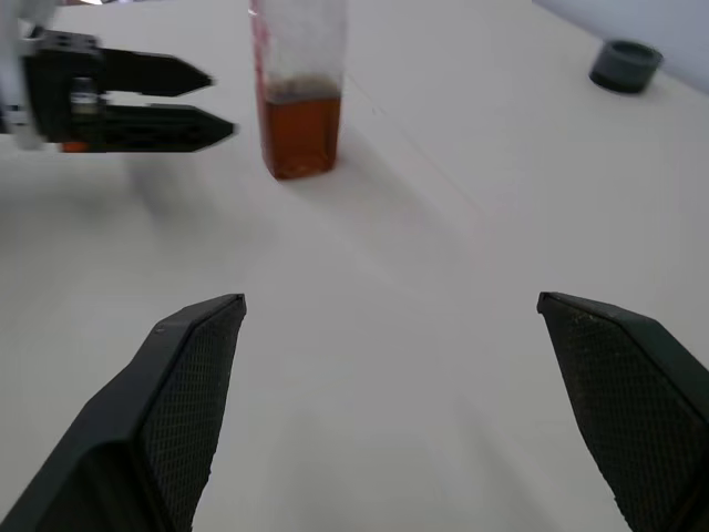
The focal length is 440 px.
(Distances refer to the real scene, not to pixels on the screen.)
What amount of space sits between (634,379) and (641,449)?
0.035 feet

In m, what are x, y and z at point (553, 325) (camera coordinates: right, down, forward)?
(0.045, 0.013, 0.096)

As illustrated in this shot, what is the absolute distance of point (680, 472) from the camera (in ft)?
0.198

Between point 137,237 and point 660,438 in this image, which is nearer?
point 660,438

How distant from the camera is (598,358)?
0.259 ft

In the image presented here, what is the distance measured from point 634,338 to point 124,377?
0.263 feet

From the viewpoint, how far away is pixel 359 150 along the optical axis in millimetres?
377

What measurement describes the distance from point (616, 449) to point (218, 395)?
0.071 metres

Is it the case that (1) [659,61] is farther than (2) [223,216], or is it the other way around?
(1) [659,61]

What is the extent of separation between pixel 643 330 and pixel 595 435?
0.022 meters

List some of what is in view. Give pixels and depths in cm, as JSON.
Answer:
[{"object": "drink", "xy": [299, 134], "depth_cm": 32.9}]

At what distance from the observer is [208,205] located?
320mm

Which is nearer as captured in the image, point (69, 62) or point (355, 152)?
point (69, 62)

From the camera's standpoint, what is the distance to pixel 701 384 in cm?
6.2

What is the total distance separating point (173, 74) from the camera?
314 millimetres

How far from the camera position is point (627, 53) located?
0.487m

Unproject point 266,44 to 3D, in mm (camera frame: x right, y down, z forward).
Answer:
(-53, -141, 277)

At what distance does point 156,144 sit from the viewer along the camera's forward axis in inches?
10.35
